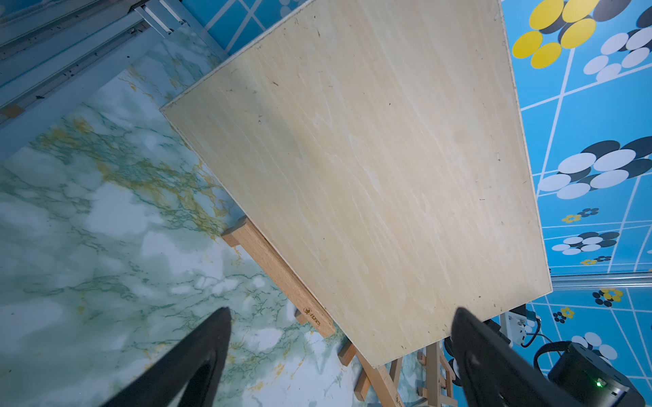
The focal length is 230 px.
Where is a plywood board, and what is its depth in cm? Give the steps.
Location: (354, 128)
Endpoints: (280, 254), (513, 85)
Size in the image = √((513 - 280)² + (254 - 85)²) = 288 px
Actual size ≈ 28.8 cm
Depth = focal length × actual size / size in the image = 230 × 28.8 / 288 = 23.0 cm
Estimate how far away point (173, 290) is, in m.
0.229
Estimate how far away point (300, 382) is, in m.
0.325
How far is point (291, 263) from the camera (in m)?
0.286
